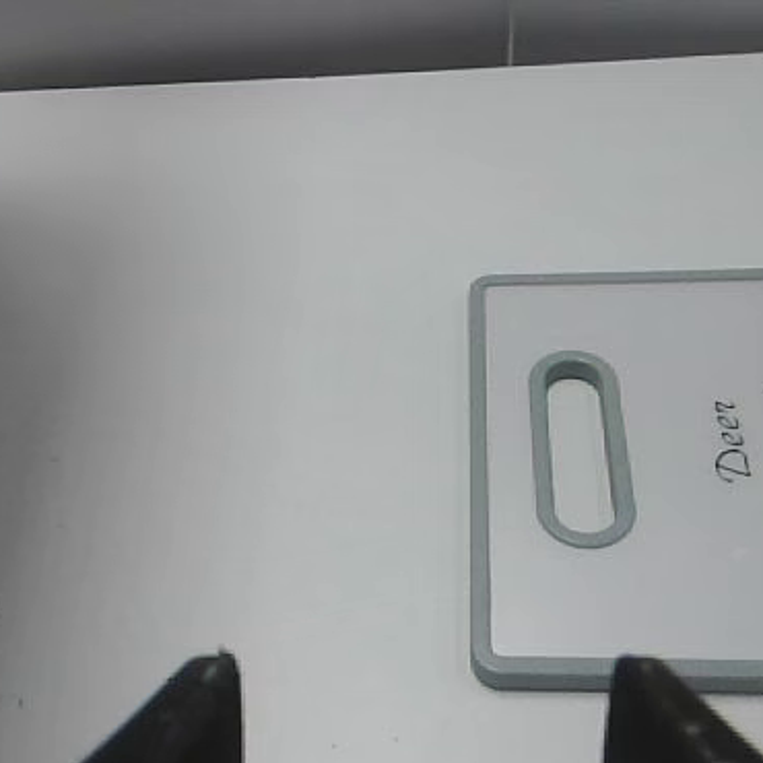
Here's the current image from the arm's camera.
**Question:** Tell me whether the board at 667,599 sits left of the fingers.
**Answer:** no

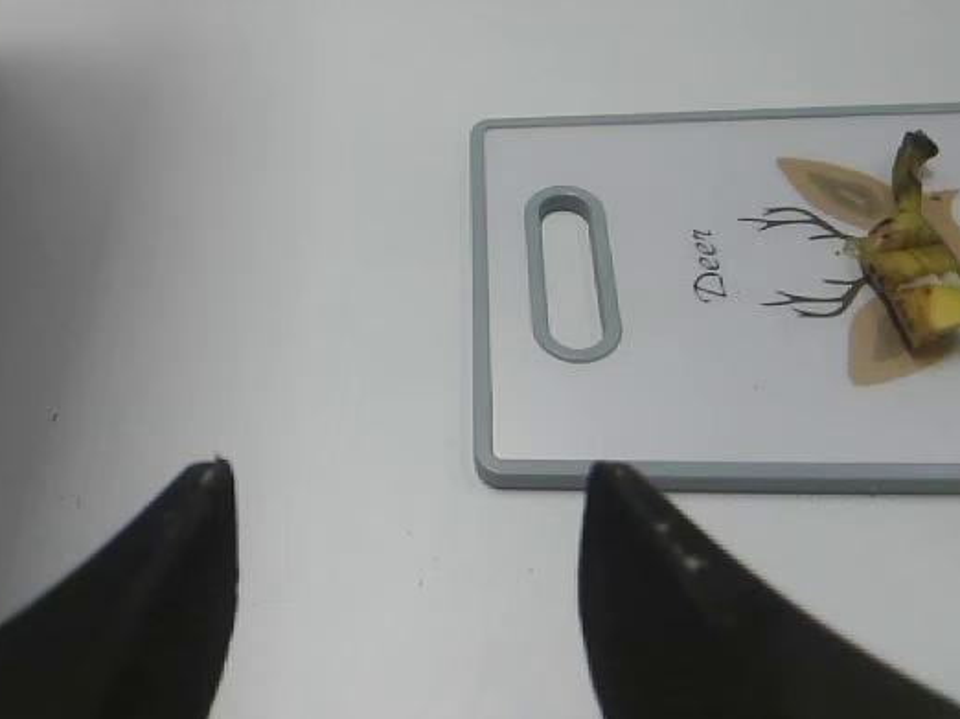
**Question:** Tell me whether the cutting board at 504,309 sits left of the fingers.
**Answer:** no

